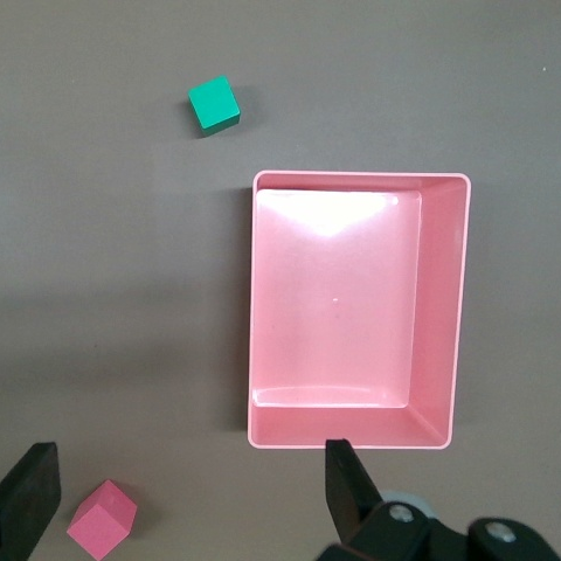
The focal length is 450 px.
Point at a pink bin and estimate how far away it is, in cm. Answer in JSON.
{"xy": [358, 254], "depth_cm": 60.7}
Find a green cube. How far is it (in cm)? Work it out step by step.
Pixel: (213, 99)
Edge pixels: (205, 81), (223, 127)
Size in pixels = √((223 − 205)² + (127 − 81)²) = 49 px
Physical size ≈ 5.7 cm
Depth = focal length × physical size / size in pixels = 450 × 5.7 / 49 = 52.3 cm
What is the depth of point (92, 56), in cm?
57.8
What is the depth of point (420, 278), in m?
0.607
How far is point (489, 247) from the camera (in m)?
0.605
